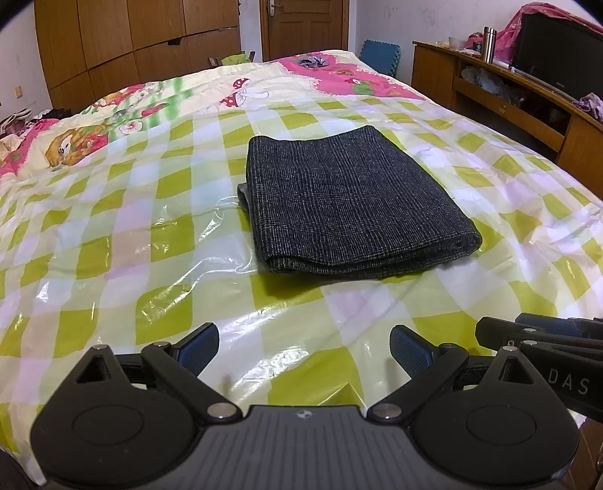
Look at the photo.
[request] The cartoon quilt at (124, 113) is how far from the surface at (132, 162)? Round it. Tell me briefly.
[reply] Around 0.50 m, point to point.
[request] If I drew a straight line from the glossy green-and-white checked plastic sheet at (150, 233) to the wooden sideboard at (508, 101), how long would it be? Round it. Tell me briefly.
[reply] Somewhere around 1.22 m.
[request] How much farther than the glossy green-and-white checked plastic sheet at (150, 233) is the wooden sideboard at (508, 101) from the camera? Round it. Tell me briefly.
[reply] 0.44 m, approximately.
